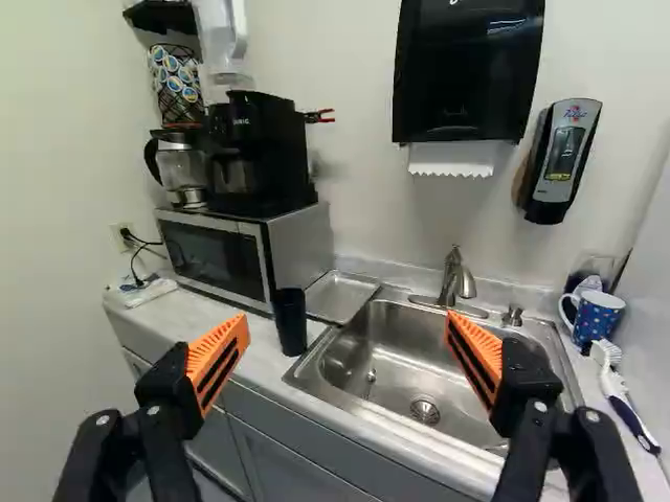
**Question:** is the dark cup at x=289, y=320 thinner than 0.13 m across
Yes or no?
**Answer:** Yes

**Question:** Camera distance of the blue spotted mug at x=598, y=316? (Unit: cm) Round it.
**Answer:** About 58 cm

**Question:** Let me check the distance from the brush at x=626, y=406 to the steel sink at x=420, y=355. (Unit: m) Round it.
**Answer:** About 0.47 m

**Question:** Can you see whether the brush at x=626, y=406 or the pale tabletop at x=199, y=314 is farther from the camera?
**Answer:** The pale tabletop

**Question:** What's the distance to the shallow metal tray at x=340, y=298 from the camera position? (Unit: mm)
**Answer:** About 850 mm

